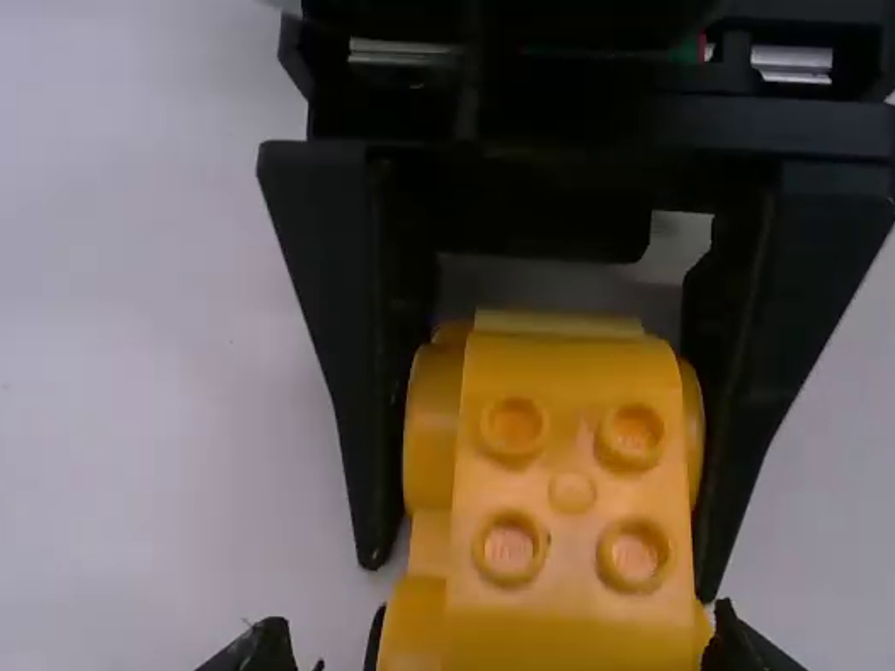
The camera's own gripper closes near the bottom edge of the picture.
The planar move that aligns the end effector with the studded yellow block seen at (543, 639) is 0.007 meters to the right and 0.003 meters up.
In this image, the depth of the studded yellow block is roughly 0.094 meters.
